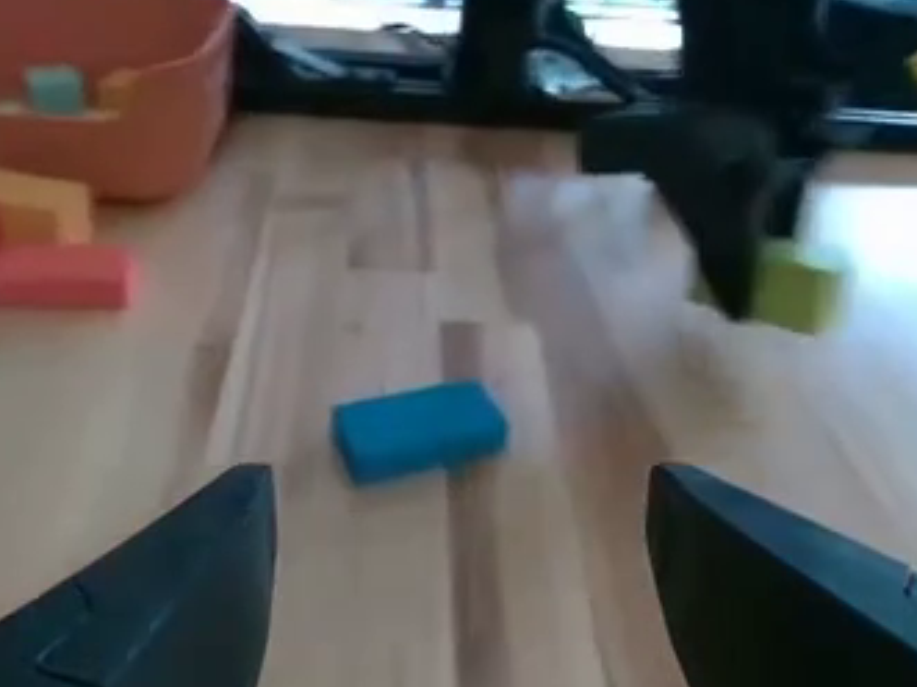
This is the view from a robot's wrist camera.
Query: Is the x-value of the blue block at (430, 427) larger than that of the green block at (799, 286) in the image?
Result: no
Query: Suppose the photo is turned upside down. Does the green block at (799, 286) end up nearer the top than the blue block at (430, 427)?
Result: no
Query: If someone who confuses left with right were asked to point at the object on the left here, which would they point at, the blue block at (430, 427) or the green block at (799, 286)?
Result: the green block
